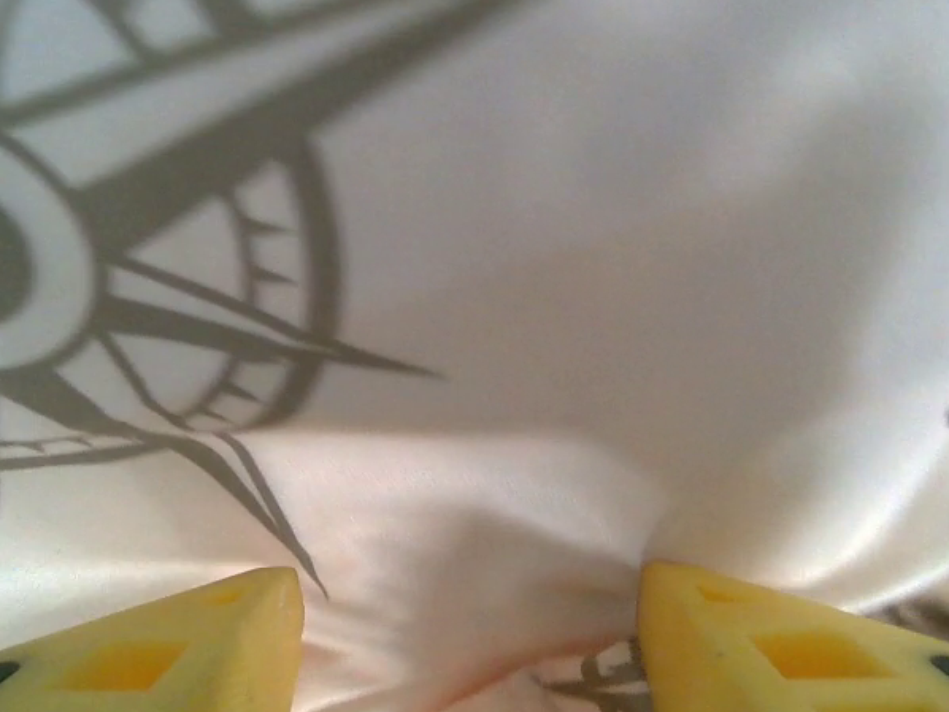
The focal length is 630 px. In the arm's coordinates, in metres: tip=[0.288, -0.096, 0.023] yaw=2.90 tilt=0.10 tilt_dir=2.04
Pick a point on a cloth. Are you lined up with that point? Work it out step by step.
Cloth: pixel (462, 300)
Going straight down, the gripper lands at: (464, 569)
Offset right in the image: about 0.000 m
Offset up in the image: about 0.044 m
Image right, in the arm's axes = (cos(yaw), sin(yaw)) = (cos(2.90), sin(2.90)) = (-0.971, 0.239)
Image up, in the arm's axes = (-sin(yaw), cos(yaw)) = (-0.239, -0.971)
Move = offset right * image right + offset up * image up = 0.000 * (-0.971, 0.239) + 0.044 * (-0.239, -0.971) = (-0.011, -0.043) m
Target = tip + move = (0.288, -0.096) + (-0.011, -0.043) = (0.277, -0.139) m
Distance to move = sqrt((-0.011)^2 + (-0.043)^2) = 0.044 m
Lined up (within 0.02 m)? 0.044 >= 0.02, so no
